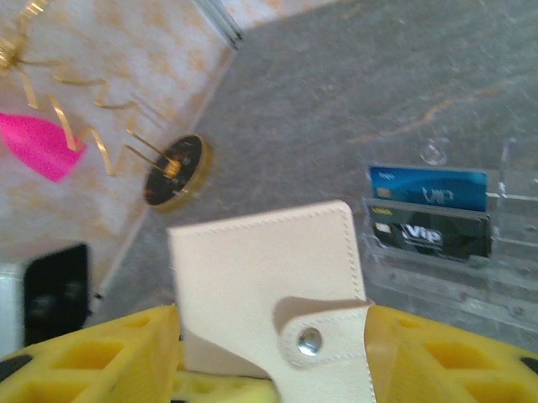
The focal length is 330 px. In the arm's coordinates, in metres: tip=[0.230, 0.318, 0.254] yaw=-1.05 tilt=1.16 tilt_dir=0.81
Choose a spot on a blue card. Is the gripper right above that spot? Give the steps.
Blue card: pixel (443, 188)
Where the gripper would land: (346, 351)
Error right in the image ~ 0.052 m
Error up in the image ~ 0.122 m
Image right, in the arm's axes = (cos(yaw), sin(yaw)) = (cos(-1.05), sin(-1.05)) = (0.498, -0.867)
Image up, in the arm's axes = (-sin(yaw), cos(yaw)) = (0.867, 0.498)
Move = error right * image right + error up * image up = 0.052 * (0.498, -0.867) + 0.122 * (0.867, 0.498) = (0.132, 0.016) m
New position = tip + move = (0.230, 0.318) + (0.132, 0.016) = (0.362, 0.334) m
Length of the move = sqrt(0.132**2 + 0.016**2) = 0.133 m
Lined up (within 0.02 m)? 0.133 >= 0.02, so no
